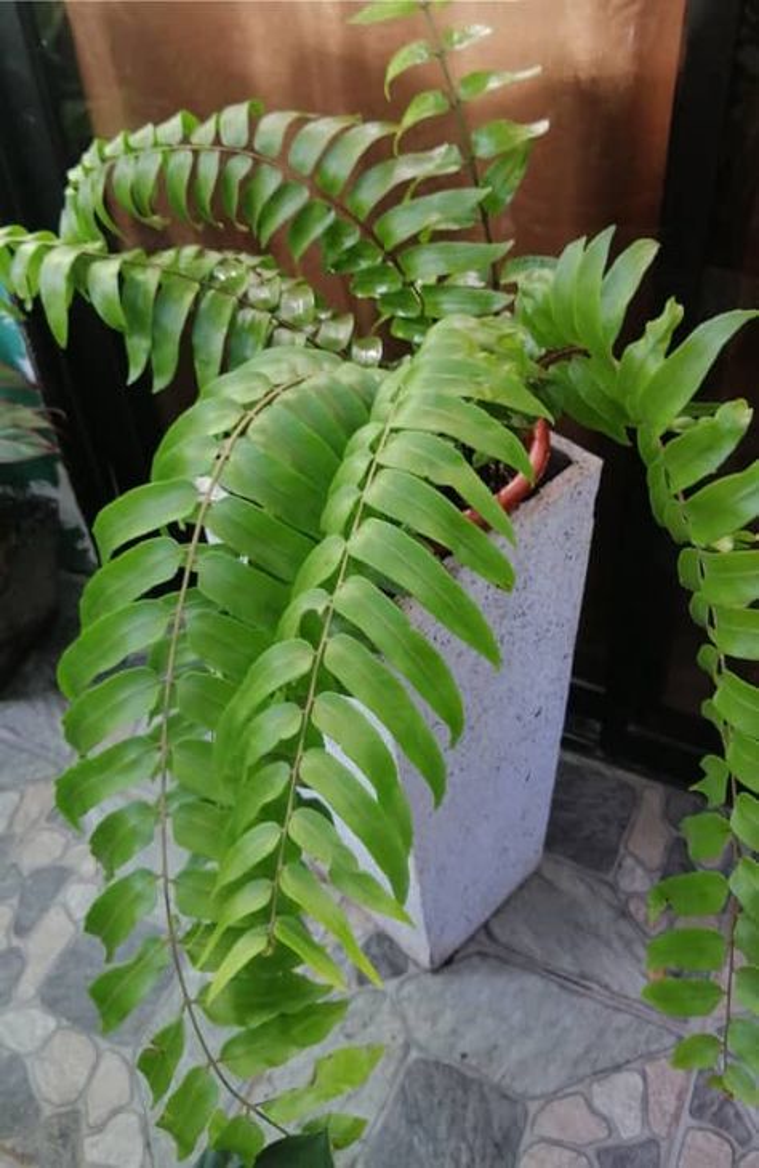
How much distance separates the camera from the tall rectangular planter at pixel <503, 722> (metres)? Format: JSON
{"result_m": 1.57}
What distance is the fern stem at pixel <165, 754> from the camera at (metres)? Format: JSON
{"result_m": 1.23}
